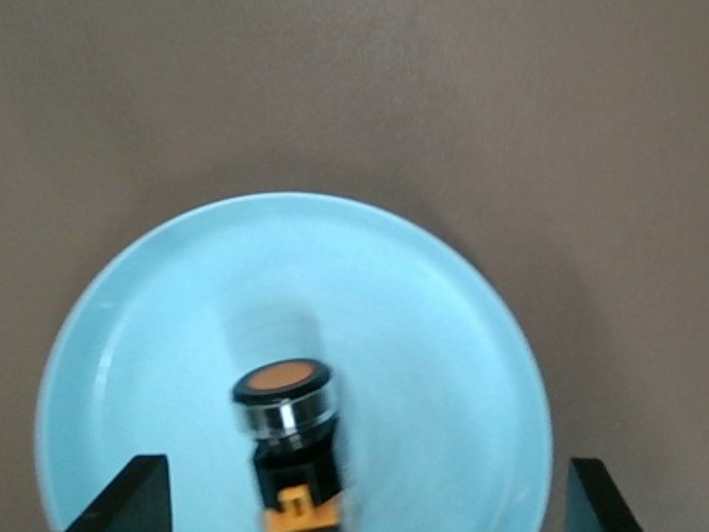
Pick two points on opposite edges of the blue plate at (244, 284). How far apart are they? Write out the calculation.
True size ≈ 18.5 cm
Opposite edges: (37, 421), (548, 421)
Size in the image = 548 - 37 = 511 px
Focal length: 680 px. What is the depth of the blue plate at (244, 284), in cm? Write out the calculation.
Depth = focal length · true size / size in the image = 680 · 18.5 / 511 = 24.6 cm
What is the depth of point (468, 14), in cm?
25.3
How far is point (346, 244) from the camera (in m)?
0.249
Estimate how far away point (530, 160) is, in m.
0.255
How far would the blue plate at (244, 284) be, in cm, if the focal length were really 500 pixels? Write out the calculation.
Depth = focal length · true size / size in the image = 500 · 18.5 / 511 = 18.1 cm
